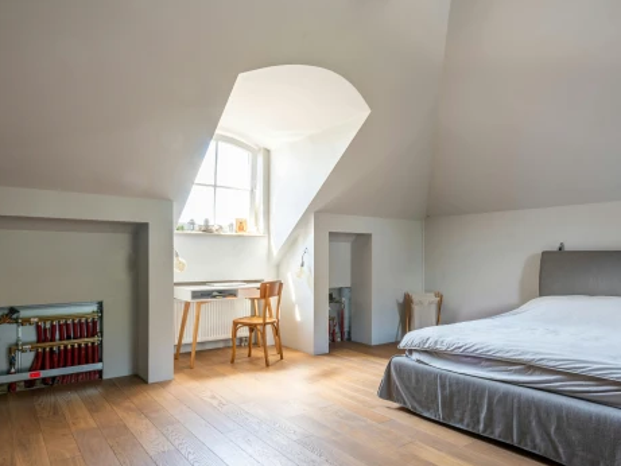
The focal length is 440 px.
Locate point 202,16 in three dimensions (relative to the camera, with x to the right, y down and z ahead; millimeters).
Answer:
(-596, -1223, 2693)

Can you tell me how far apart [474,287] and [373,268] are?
3.94ft

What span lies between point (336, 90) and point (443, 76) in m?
0.97

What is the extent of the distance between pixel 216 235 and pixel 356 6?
2854 millimetres

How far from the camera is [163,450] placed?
8.17 ft

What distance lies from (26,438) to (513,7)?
4.13 meters

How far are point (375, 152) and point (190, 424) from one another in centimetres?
281

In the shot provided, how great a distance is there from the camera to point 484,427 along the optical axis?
2.47 meters

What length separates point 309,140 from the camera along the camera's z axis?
469 cm

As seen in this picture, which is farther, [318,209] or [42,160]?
[318,209]

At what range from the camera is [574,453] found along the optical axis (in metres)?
2.05

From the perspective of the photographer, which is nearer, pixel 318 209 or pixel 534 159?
pixel 534 159

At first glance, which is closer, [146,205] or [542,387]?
[542,387]

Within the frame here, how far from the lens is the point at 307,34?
297 centimetres

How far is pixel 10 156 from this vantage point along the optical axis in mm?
3197

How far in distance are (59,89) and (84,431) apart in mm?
2082

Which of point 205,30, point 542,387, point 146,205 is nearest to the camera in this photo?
point 542,387

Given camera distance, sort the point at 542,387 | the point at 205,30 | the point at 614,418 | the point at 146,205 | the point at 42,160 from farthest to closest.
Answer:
the point at 146,205 > the point at 42,160 > the point at 205,30 > the point at 542,387 > the point at 614,418

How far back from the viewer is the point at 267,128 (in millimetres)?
4820

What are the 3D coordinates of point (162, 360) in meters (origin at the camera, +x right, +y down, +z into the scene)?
(-1.25, 1.10, 3.86)

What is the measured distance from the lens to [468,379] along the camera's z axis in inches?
103

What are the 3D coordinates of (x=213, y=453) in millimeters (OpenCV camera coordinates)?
(-525, 1223, 2430)

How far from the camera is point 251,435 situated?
2.64 meters
